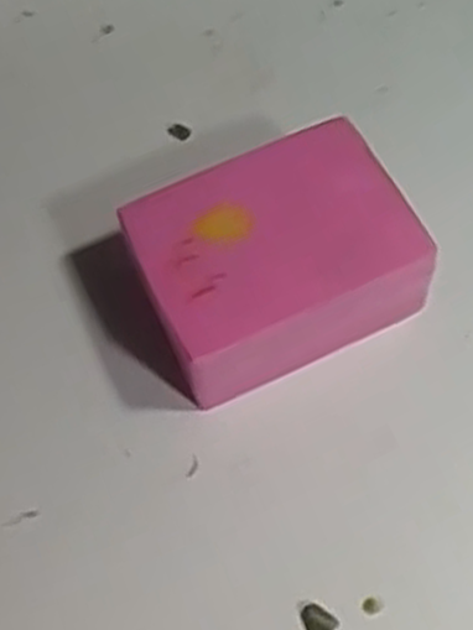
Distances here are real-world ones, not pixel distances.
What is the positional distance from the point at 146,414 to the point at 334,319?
5.8 cm

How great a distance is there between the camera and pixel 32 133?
0.32 m

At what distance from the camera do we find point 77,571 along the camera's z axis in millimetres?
263

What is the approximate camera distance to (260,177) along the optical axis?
0.892 ft

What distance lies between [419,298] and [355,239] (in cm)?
3.2

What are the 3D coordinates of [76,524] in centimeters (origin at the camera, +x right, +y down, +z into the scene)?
(-4.2, 5.4, 26.8)

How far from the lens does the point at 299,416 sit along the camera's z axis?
0.908 feet

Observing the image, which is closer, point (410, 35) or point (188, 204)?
point (188, 204)

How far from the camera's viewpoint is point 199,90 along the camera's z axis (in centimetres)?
32.8

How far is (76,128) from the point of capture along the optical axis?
323 millimetres

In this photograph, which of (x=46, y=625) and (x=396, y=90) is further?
(x=396, y=90)

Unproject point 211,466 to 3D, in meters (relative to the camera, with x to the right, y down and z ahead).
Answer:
(-0.007, 0.040, 0.271)

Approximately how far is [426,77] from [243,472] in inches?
5.76

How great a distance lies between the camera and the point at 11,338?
0.29 meters

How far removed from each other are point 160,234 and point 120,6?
0.12 meters

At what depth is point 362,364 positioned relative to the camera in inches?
11.11

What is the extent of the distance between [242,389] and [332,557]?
0.05 m

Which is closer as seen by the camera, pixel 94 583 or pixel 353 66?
pixel 94 583

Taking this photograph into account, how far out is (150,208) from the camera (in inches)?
10.60

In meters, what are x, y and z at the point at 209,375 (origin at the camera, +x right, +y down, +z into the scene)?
(-0.007, 0.016, 0.260)

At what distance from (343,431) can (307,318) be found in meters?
0.04
